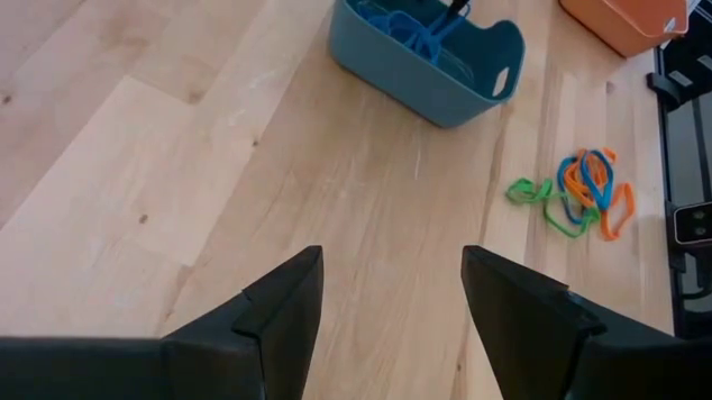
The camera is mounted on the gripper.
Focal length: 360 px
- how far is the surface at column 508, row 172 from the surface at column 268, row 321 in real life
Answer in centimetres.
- Approx. 31 centimetres.
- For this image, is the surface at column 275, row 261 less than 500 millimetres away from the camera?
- Yes.
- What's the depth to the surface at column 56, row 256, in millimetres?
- Approx. 193 millimetres.
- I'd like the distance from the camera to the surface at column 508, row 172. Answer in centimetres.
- Approx. 33 centimetres.
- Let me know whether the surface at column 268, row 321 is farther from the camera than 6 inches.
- No.
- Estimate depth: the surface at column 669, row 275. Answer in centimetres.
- Approx. 36 centimetres.
